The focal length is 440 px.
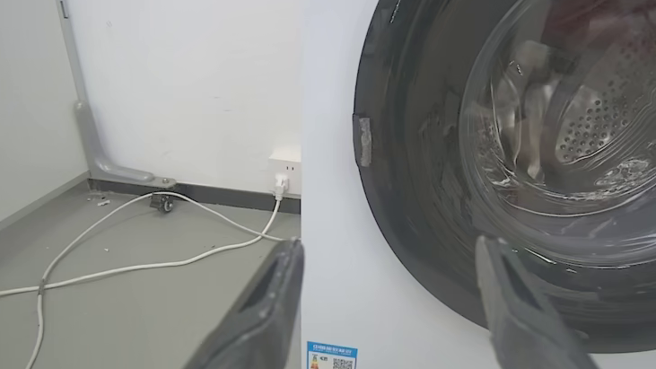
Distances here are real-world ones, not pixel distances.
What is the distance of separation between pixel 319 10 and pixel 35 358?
2.454 ft

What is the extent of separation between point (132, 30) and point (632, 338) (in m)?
1.135

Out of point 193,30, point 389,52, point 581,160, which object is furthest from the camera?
point 193,30

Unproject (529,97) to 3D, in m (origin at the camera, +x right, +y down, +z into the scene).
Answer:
(0.197, -0.087, 0.418)

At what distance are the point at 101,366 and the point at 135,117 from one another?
0.653m

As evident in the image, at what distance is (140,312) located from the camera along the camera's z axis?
880mm

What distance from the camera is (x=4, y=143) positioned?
997mm

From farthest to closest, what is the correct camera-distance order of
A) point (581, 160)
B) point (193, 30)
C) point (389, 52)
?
point (193, 30) > point (581, 160) > point (389, 52)

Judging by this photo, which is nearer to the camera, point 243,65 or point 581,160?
point 581,160

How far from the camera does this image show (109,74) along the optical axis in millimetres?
1155

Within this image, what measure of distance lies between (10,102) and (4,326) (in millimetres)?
452

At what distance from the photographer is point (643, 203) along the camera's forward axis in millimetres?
431

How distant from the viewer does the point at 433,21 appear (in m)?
0.365

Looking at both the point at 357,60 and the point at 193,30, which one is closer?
the point at 357,60

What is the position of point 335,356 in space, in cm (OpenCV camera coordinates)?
(0.8, 23.4, 58.8)

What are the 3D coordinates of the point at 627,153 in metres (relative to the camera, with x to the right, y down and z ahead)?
(0.316, -0.035, 0.427)

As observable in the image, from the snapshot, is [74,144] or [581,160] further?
[74,144]

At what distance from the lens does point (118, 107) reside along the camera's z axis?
3.916ft

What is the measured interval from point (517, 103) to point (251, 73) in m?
0.781

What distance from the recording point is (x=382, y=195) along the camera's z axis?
16.93 inches

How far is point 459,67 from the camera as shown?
1.261 feet

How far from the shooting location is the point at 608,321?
42.3cm

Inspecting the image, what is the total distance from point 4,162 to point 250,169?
509 millimetres
